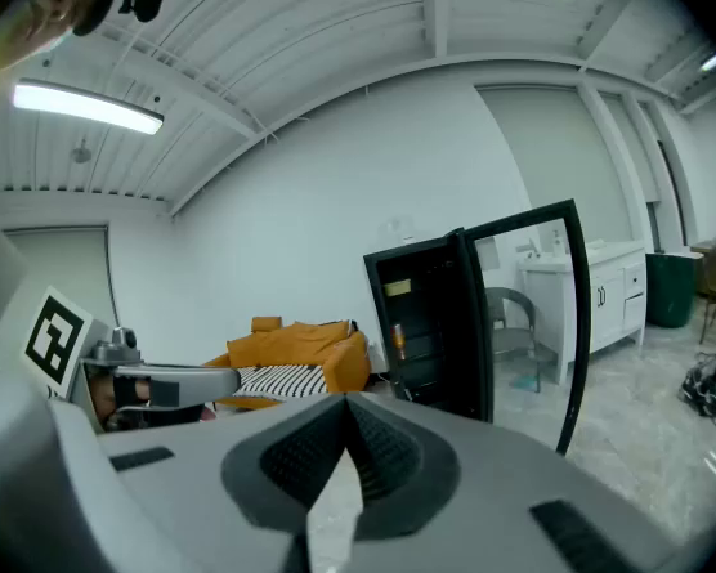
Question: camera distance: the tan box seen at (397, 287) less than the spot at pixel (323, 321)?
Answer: yes

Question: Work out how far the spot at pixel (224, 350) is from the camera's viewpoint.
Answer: roughly 6.9 ft

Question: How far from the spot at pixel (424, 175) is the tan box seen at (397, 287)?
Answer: roughly 3.8 ft

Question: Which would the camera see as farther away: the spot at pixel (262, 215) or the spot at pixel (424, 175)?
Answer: the spot at pixel (262, 215)

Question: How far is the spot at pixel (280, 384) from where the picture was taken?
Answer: roughly 4.1 ft

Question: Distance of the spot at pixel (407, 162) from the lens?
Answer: roughly 4.6 ft

